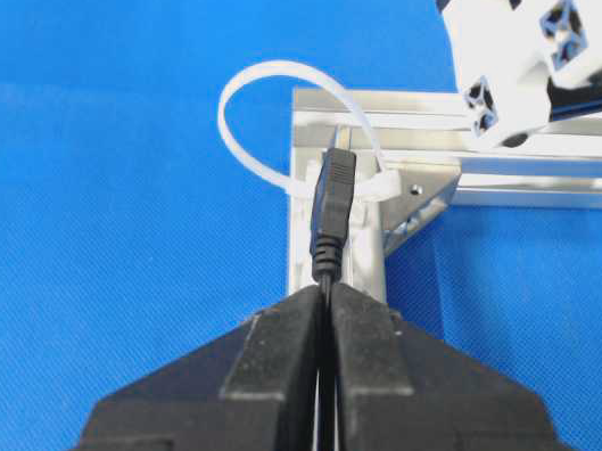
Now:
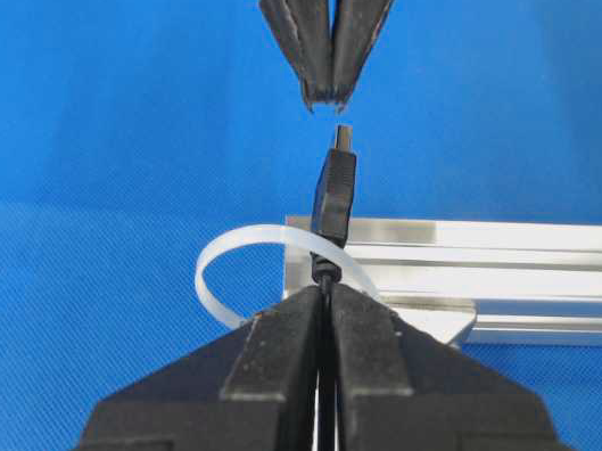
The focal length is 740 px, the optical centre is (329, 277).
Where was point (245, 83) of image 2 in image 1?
out of view
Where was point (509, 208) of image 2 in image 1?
hidden
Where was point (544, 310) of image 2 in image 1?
[521, 169]
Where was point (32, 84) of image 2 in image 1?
out of view
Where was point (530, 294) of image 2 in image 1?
[509, 153]
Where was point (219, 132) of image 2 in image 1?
[226, 30]
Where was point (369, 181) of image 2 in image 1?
[365, 72]
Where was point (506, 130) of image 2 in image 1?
hidden
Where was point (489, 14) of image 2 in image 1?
out of view
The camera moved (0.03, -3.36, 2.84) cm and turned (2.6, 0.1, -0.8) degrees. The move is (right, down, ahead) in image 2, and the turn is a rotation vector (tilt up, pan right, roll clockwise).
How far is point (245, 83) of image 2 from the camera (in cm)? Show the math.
Same point in image 1: out of view, so can't triangulate
Estimated depth ≈ 29.8 cm
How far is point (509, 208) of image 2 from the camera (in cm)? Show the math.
Same point in image 1: hidden, so can't triangulate
Estimated depth ≈ 26.8 cm
